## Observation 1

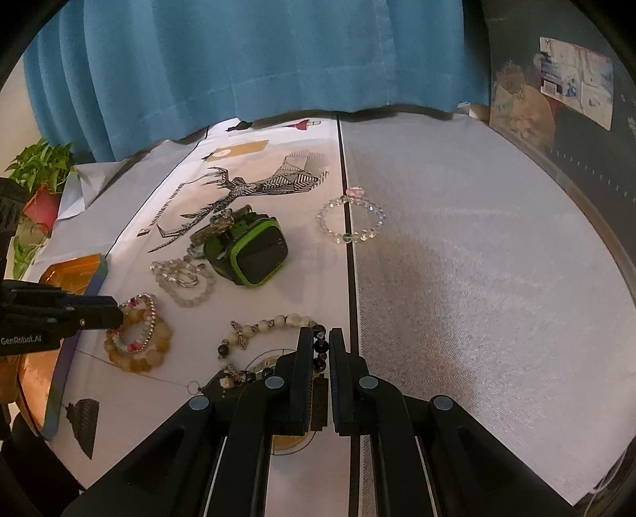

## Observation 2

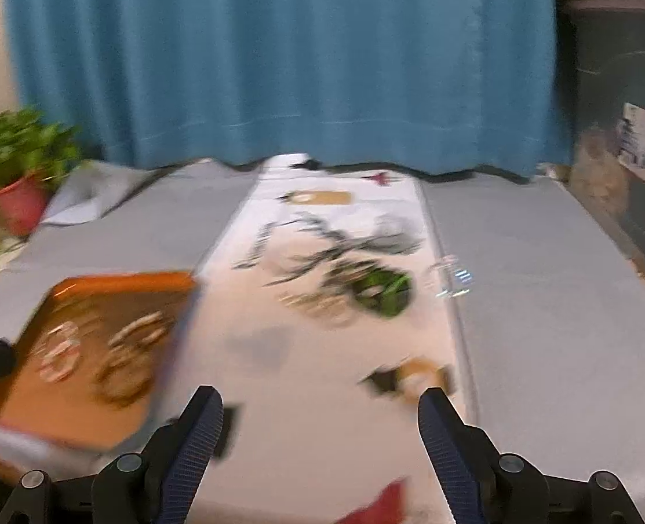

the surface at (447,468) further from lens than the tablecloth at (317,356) Nope
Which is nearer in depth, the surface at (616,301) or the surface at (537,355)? surface at (537,355)
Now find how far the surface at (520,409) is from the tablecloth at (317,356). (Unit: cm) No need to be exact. 20
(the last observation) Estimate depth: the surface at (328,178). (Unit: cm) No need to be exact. 70
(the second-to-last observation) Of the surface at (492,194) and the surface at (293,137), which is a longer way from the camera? surface at (293,137)
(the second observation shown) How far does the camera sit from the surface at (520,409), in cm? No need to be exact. 26
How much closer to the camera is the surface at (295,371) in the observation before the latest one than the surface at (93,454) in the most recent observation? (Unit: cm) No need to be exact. 15
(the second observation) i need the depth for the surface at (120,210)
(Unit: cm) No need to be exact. 66
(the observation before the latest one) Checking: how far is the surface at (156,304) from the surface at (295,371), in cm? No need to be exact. 16
